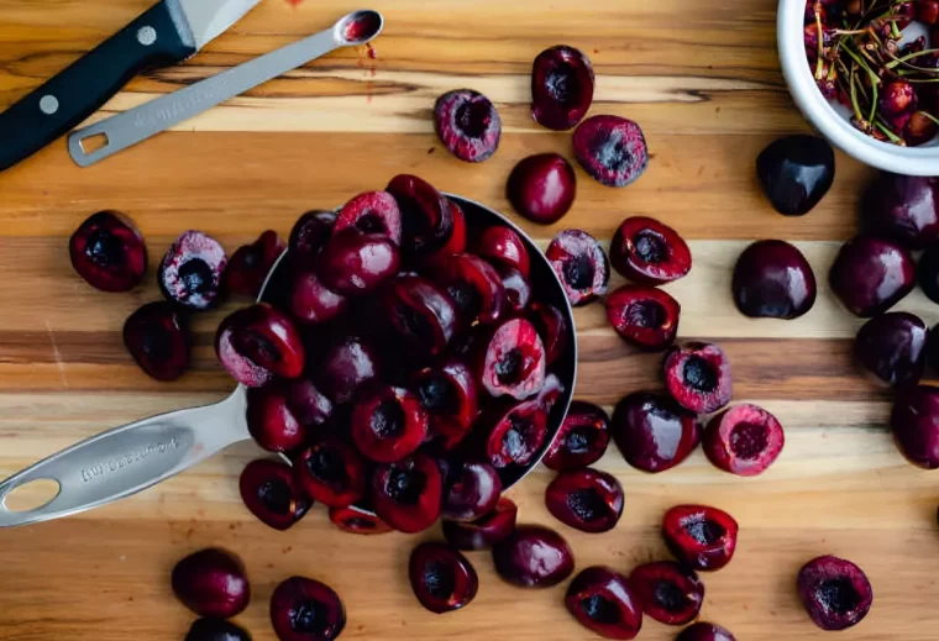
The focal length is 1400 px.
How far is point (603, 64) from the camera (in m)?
0.445
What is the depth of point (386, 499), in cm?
38.9
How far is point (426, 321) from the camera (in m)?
0.373
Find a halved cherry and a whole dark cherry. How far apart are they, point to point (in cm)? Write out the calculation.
Halved cherry: pixel (420, 314), depth ≈ 37.2 cm
Whole dark cherry: pixel (654, 431), depth ≈ 43.2 cm
Offset across the image ≈ 7.9 cm
Depth offset = 43.2 − 37.2 = 6.0 cm
Total distance = √(offset across the image² + depth offset²) = √(7.9² + 6.0²) = 9.9 cm
